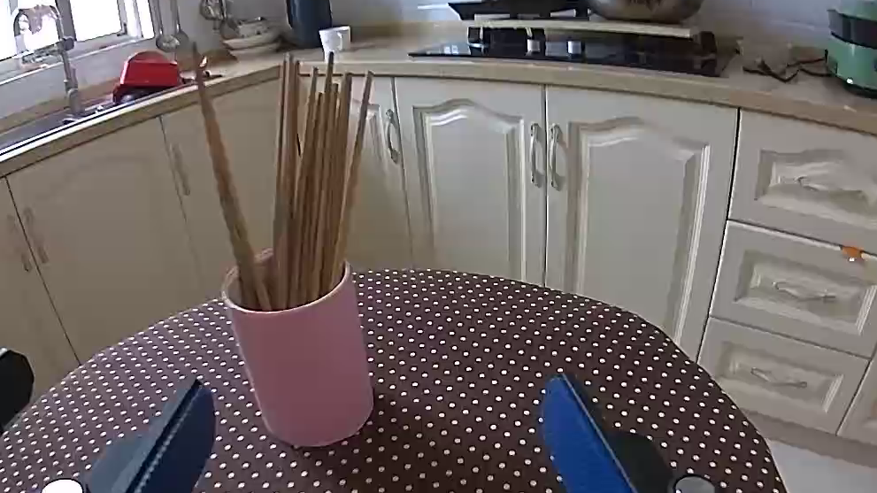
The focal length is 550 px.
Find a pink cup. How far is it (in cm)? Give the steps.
Pixel: (309, 372)
Endpoints: (244, 364), (363, 341)
Apparent size = sqrt((363 - 244)**2 + (364 - 341)**2) = 121 px
Actual size ~ 7.6 cm
Depth = focal length * actual size / apparent size = 550 * 7.6 / 121 = 34.5 cm
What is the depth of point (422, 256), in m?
1.539
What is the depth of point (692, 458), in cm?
28.2
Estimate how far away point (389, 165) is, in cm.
147.0
